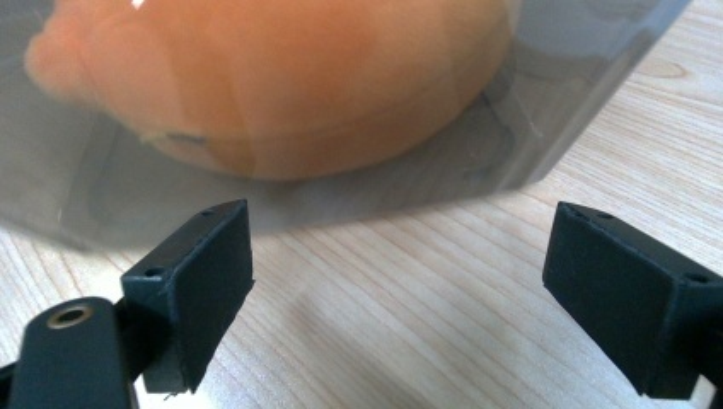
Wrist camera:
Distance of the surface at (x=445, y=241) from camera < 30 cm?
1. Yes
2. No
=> 1
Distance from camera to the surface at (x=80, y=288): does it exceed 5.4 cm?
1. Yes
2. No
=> 1
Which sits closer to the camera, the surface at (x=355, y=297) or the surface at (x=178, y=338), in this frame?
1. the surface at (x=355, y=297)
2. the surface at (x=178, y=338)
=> 2
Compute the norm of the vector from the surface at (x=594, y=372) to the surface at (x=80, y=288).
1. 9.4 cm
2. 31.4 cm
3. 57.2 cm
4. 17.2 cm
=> 4
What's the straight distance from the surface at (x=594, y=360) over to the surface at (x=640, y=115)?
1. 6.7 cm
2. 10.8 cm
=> 2
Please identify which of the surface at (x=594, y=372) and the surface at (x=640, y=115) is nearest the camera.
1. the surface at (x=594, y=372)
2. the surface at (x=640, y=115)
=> 1
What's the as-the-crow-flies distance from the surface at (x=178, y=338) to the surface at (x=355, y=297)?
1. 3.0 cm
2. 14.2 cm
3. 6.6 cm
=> 3
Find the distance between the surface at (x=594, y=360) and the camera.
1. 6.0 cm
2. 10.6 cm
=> 2
